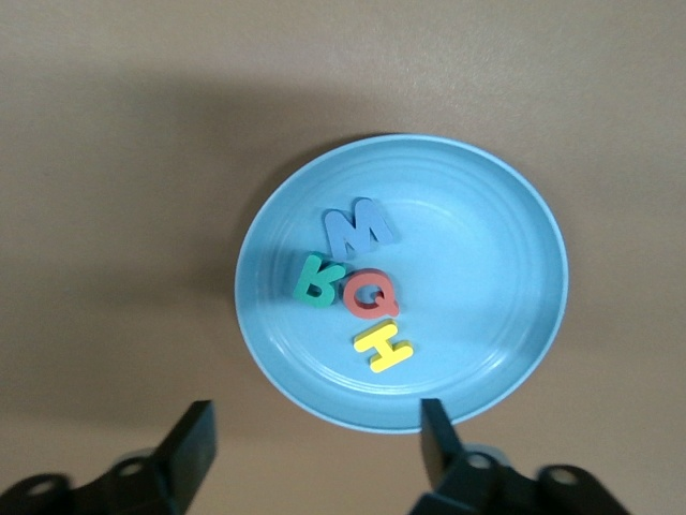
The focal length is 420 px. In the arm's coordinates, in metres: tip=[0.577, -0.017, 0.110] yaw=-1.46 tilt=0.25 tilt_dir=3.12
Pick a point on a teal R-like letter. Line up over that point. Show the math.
Teal R-like letter: at (315, 290)
Going straight down, the gripper lands at: (331, 294)
Gap right in the image ≈ -0.011 m
Gap up in the image ≈ 0.001 m
Image right, in the arm's axes = (cos(yaw), sin(yaw)) = (cos(-1.46), sin(-1.46)) = (0.111, -0.994)
Image up, in the arm's axes = (-sin(yaw), cos(yaw)) = (0.994, 0.111)
Move = gap right × image right + gap up × image up = -0.011 × (0.111, -0.994) + 0.001 × (0.994, 0.111) = (0.000, 0.011) m
Target = tip + move = (0.577, -0.017) + (0.000, 0.011) = (0.577, -0.006) m
Length of the move = √(0.000² + 0.011²) = 0.011 m
Lined up before moving (within 0.02 m)? 0.011 < 0.02, so yes
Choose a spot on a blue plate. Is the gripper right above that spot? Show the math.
Blue plate: at (475, 260)
Going straight down, the gripper lands at: (331, 294)
Gap right in the image ≈ 0.090 m
Gap up in the image ≈ 0.021 m
Image right, in the arm's axes = (cos(yaw), sin(yaw)) = (cos(-1.46), sin(-1.46)) = (0.111, -0.994)
Image up, in the arm's axes = (-sin(yaw), cos(yaw)) = (0.994, 0.111)
Move = gap right × image right + gap up × image up = 0.090 × (0.111, -0.994) + 0.021 × (0.994, 0.111) = (0.031, -0.087) m
Target = tip + move = (0.577, -0.017) + (0.031, -0.087) = (0.608, -0.104) m
Length of the move = √(0.031² + (-0.087)²) = 0.092 m
Lined up (within 0.02 m)? 0.092 ≥ 0.02, so no
